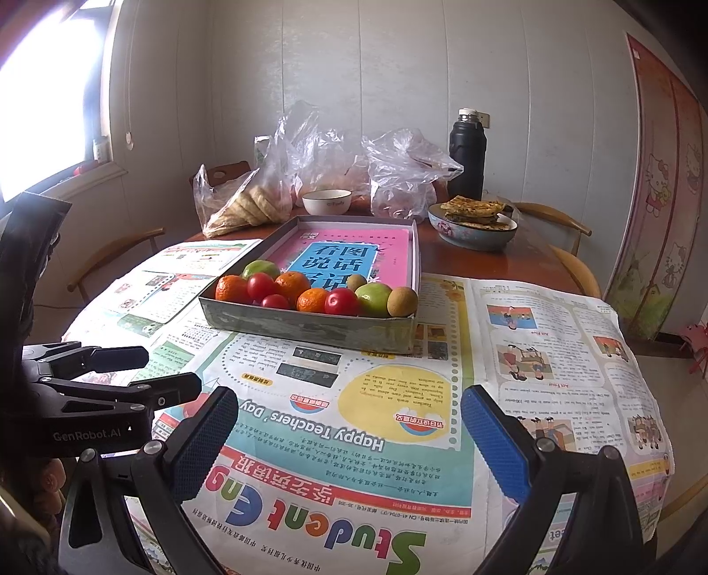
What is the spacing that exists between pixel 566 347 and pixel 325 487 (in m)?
0.284

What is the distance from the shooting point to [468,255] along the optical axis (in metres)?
0.432

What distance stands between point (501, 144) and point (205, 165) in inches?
60.27

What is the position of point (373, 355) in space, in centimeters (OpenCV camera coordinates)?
(2.1, 4.3, 24.6)

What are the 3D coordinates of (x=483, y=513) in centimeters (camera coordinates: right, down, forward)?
(8.3, 12.7, 11.8)

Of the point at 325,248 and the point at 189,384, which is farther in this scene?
the point at 325,248

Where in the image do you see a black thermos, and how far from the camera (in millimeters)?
(467, 155), 570 millimeters

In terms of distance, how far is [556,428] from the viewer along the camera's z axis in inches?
6.27

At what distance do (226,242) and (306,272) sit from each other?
0.890 ft

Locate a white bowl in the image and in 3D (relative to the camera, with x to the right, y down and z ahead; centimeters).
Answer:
(326,201), at (-5.2, -22.9, 54.6)

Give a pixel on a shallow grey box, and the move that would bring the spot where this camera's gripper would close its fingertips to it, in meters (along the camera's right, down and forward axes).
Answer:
[310, 330], offset (-0.038, -0.018, 0.116)

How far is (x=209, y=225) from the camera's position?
55.9 centimetres

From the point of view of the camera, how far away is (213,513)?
0.118m

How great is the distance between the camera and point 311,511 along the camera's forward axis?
0.129 metres

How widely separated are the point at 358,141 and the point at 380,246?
0.313m

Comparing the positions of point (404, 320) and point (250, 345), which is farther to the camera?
point (250, 345)

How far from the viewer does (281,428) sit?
0.590 feet

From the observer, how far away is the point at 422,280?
35.7cm

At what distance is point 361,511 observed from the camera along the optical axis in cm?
12.9

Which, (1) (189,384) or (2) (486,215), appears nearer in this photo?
(1) (189,384)
